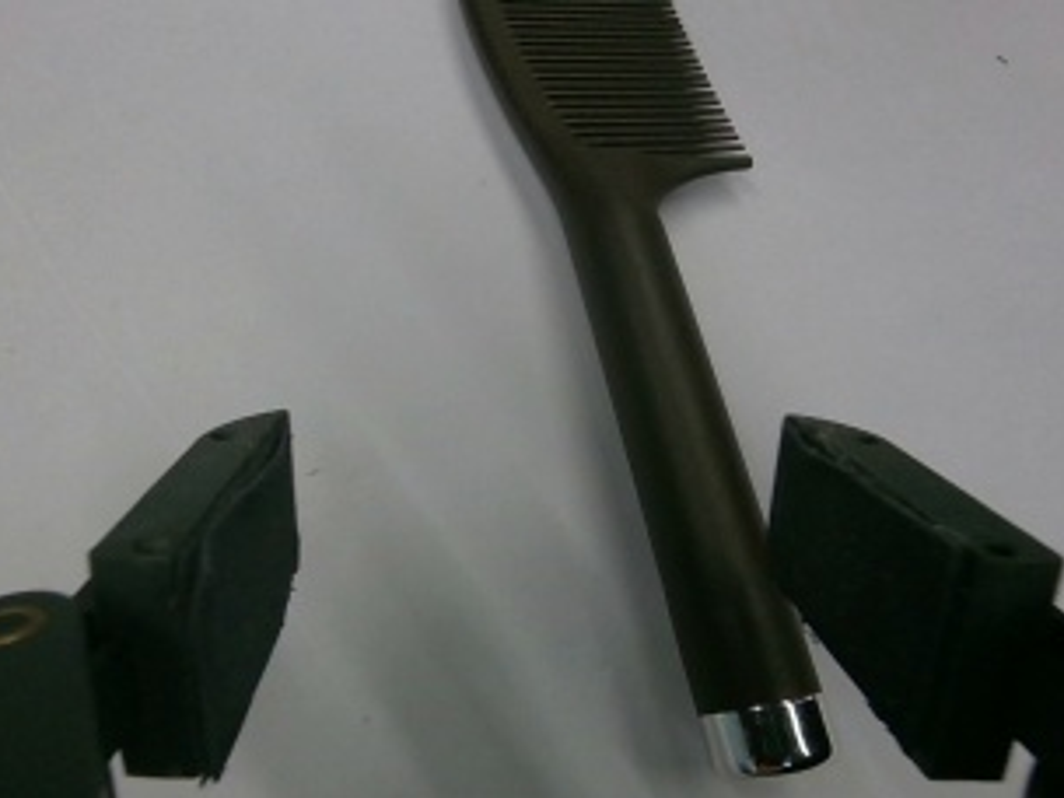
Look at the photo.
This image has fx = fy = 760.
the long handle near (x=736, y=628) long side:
10.3 cm
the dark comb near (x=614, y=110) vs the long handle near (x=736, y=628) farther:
the dark comb
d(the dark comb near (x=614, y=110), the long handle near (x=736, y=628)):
11.0 cm
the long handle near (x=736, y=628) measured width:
1.7 cm
